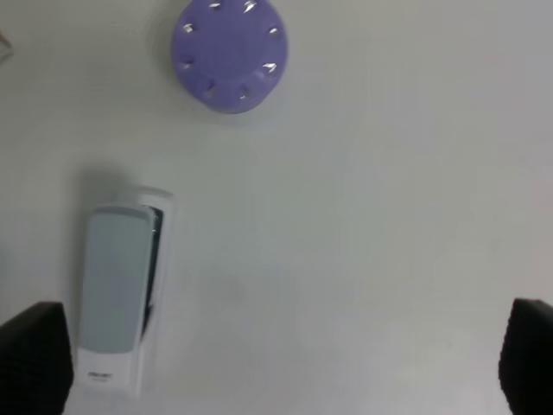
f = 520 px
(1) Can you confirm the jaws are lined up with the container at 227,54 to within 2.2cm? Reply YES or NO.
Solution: NO
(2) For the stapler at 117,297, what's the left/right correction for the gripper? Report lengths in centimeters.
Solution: left 9.5
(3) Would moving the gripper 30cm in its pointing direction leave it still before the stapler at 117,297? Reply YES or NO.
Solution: NO
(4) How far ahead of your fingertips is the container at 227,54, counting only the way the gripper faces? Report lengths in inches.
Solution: 10.0
